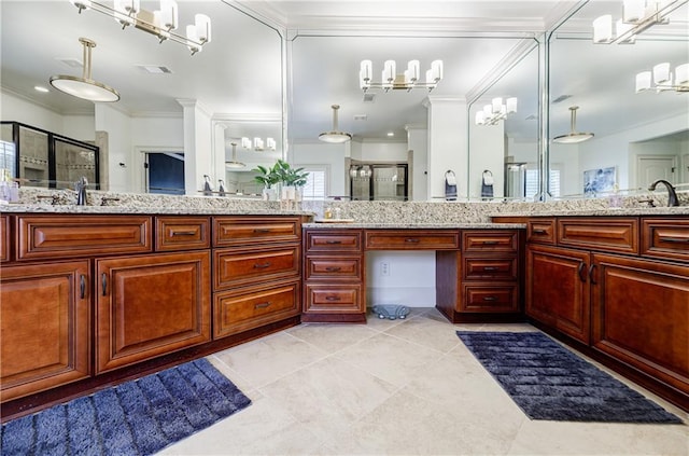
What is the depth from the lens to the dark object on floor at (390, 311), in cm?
235.7
